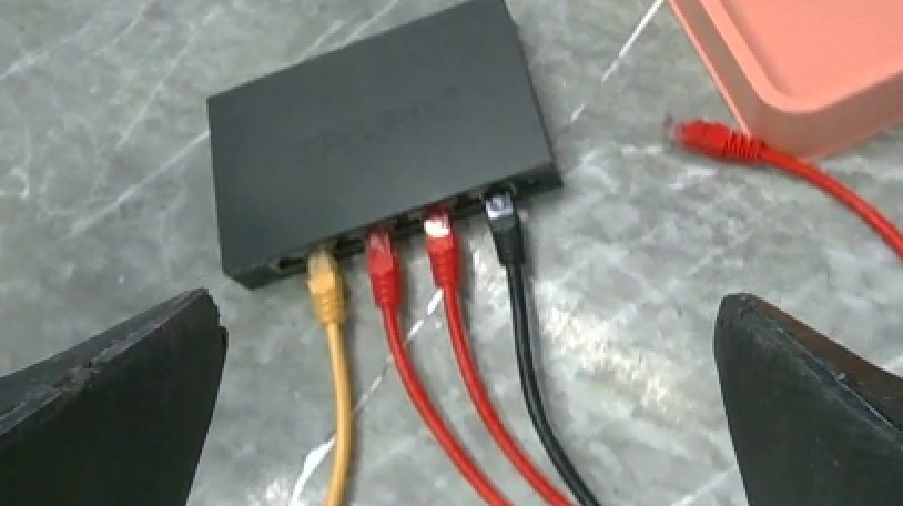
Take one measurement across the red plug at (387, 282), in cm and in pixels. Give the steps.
Actual size: about 3.7 cm
Opposite edges: (377, 232), (393, 312)
Apparent size = sqrt((393 - 377)^2 + (312 - 232)^2) = 82 px
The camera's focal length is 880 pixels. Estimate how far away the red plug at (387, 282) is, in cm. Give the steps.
Depth = focal length * actual size / apparent size = 880 * 3.7 / 82 = 39.7 cm
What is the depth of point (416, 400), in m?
0.366
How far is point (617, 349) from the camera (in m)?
0.361
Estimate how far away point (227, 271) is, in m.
0.398
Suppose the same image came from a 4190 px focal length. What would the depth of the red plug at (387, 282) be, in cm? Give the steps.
Depth = focal length * actual size / apparent size = 4190 * 3.7 / 82 = 189.1 cm
